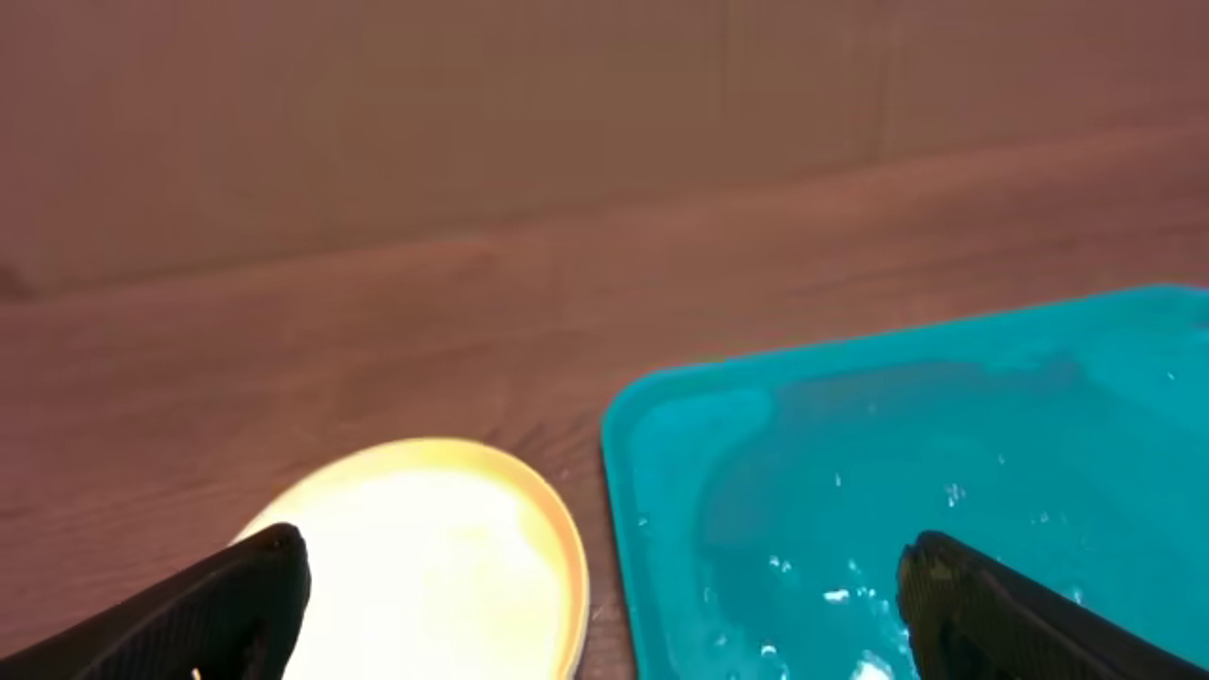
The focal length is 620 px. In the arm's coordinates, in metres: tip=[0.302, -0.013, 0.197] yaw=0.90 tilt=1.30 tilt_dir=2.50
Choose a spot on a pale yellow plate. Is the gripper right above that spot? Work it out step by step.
Pale yellow plate: pixel (439, 527)
Spot straight below the gripper: below the picture
Error right in the picture ≈ -0.110 m
Error up in the picture ≈ 0.131 m
Picture right, in the arm's axes = (cos(yaw), sin(yaw)) = (cos(0.90), sin(0.90)) = (0.622, 0.783)
Picture up, in the arm's axes = (-sin(yaw), cos(yaw)) = (-0.783, 0.622)
Move = error right × picture right + error up × picture up = -0.110 × (0.622, 0.783) + 0.131 × (-0.783, 0.622) = (-0.171, -0.005) m
Target = tip + move = (0.302, -0.013) + (-0.171, -0.005) = (0.131, -0.018) m
Length of the move = √((-0.171)² + (-0.005)²) = 0.171 m
Lined up (within 0.02 m)? 0.171 ≥ 0.02, so no
